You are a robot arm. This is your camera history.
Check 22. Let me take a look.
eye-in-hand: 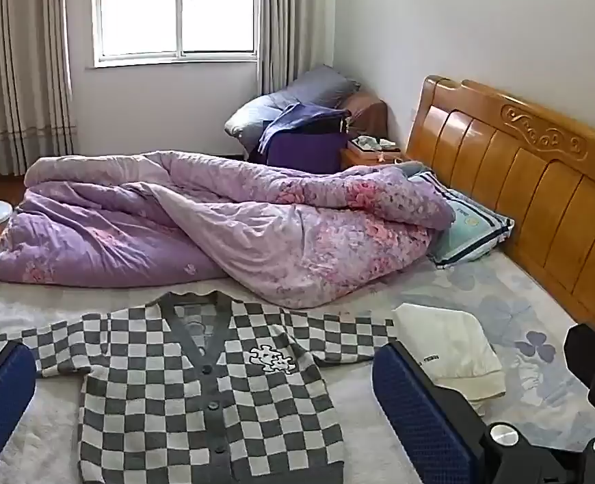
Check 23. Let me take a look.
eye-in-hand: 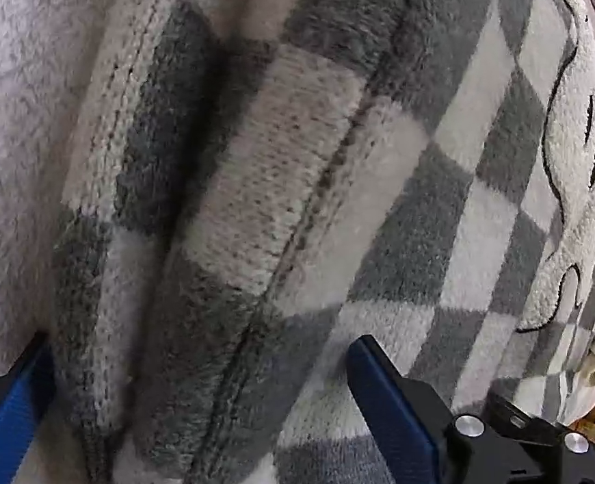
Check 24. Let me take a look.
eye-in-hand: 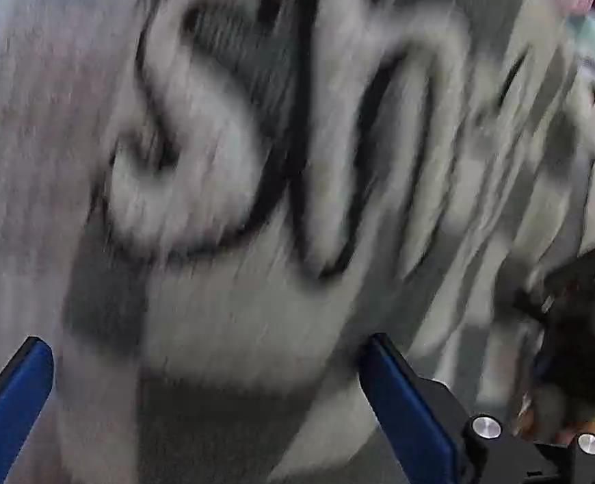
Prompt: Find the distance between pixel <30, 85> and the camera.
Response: around 0.3 ft

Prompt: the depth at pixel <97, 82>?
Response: around 0.4 ft

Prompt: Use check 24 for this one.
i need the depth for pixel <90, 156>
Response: around 0.4 ft

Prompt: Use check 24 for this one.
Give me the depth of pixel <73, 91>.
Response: around 0.3 ft

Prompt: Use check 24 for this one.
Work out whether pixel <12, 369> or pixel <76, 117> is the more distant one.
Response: pixel <76, 117>

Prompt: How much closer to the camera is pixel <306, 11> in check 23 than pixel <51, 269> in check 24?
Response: 0.1 ft

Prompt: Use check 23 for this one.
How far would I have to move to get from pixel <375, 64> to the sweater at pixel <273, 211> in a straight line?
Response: around 0.1 ft

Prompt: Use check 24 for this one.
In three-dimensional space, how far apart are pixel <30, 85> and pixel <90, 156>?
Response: around 0.1 ft

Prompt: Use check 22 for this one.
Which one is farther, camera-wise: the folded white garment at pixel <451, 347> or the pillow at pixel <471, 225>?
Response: the pillow

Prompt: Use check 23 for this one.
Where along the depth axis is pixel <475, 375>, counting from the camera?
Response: around 0.7 ft

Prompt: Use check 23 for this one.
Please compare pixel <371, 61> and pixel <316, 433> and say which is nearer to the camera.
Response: pixel <371, 61>

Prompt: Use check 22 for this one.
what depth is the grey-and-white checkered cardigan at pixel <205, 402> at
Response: around 2.8 ft

